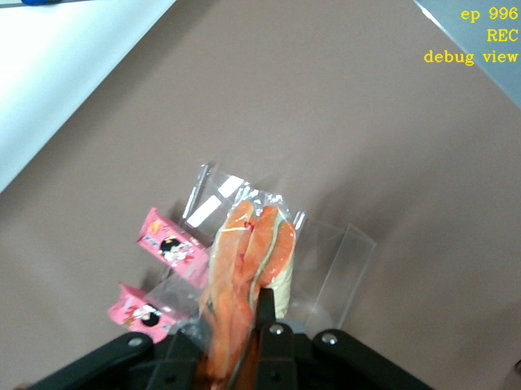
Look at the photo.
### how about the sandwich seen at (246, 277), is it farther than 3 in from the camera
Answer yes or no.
Yes

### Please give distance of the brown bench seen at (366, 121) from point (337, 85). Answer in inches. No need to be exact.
3

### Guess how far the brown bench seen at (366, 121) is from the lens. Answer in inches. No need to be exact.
18

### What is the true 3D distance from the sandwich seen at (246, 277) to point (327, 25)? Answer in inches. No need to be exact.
18

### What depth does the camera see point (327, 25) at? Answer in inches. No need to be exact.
18

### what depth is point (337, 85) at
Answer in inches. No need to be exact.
18

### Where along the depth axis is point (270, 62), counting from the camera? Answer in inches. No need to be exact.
19

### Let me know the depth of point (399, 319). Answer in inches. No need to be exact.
18

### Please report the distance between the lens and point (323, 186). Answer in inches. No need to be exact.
19

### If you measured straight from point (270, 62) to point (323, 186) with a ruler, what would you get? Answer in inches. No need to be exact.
8

